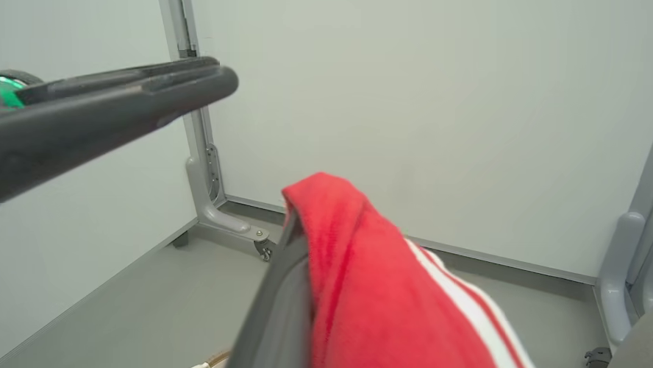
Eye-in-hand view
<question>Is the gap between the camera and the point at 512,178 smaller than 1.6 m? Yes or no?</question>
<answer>Yes.</answer>
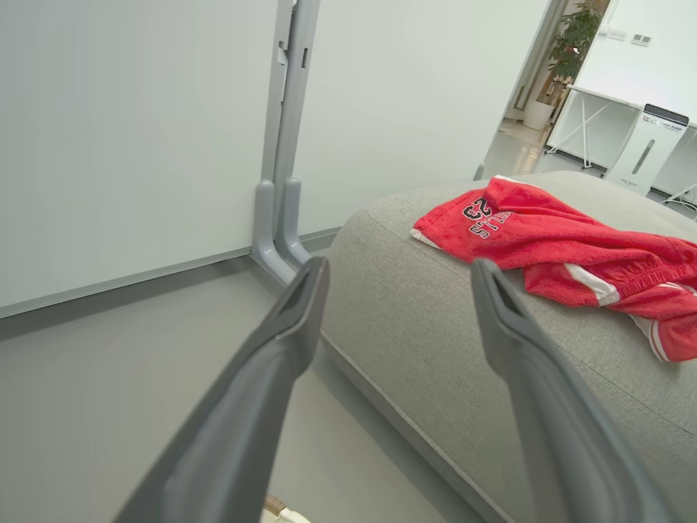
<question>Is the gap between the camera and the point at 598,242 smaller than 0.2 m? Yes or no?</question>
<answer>No.</answer>
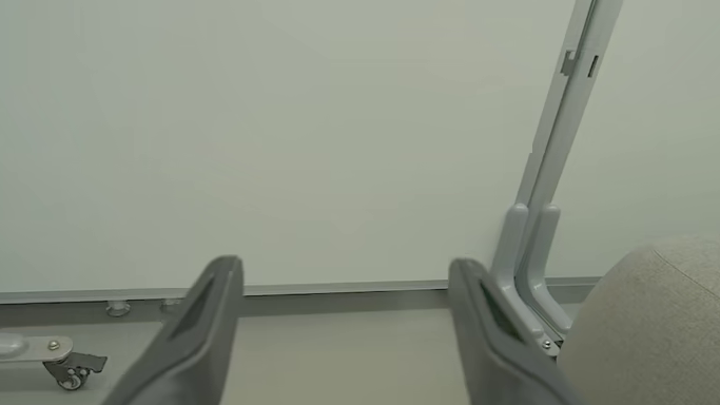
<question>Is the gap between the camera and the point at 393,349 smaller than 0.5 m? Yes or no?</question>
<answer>No.</answer>
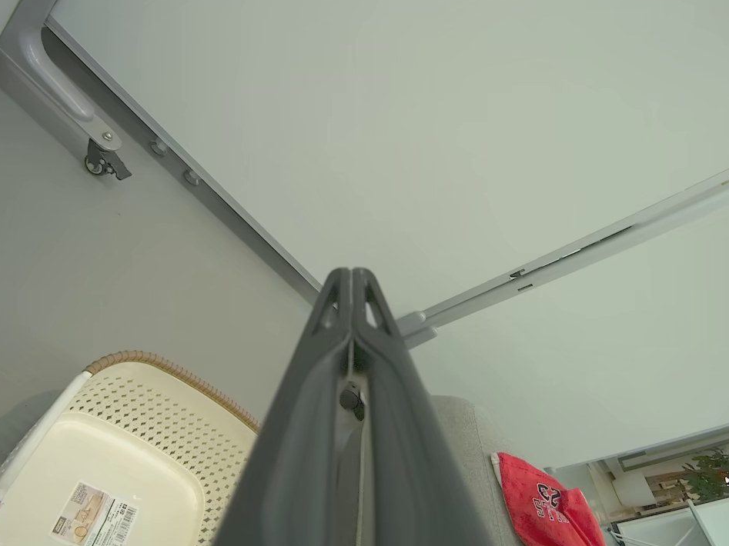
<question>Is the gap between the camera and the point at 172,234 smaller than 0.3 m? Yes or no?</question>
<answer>No.</answer>
